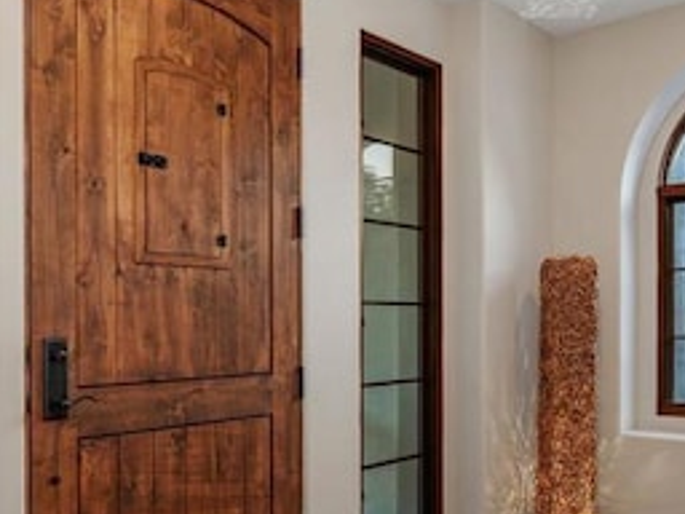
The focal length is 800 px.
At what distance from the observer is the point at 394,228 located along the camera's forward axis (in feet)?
12.2

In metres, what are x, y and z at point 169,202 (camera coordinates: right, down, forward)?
(-0.57, -0.17, 2.70)

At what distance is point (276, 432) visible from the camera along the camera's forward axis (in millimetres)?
2983

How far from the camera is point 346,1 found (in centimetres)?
338

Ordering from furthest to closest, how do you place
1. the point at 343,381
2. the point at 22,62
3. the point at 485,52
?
the point at 485,52 → the point at 343,381 → the point at 22,62

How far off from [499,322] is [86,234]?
2045mm

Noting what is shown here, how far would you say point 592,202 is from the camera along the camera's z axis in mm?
4087

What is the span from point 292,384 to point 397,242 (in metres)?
0.99

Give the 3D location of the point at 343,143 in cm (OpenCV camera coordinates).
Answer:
(1, -45, 331)

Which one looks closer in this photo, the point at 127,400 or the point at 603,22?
the point at 127,400

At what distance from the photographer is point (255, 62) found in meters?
3.01

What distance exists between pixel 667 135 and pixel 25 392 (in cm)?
326

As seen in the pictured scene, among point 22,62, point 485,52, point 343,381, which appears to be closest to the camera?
point 22,62

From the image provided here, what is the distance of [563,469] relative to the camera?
12.1 ft

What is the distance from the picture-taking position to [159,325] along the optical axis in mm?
2642

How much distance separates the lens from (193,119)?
2788 mm

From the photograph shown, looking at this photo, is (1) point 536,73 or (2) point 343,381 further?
(1) point 536,73

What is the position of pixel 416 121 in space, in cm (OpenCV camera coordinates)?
(35, -63, 386)

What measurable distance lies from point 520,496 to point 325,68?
223 centimetres

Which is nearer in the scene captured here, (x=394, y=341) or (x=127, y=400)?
(x=127, y=400)

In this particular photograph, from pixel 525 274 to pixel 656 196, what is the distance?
2.55 ft

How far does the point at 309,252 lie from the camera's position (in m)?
3.14

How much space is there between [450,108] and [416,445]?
5.31ft
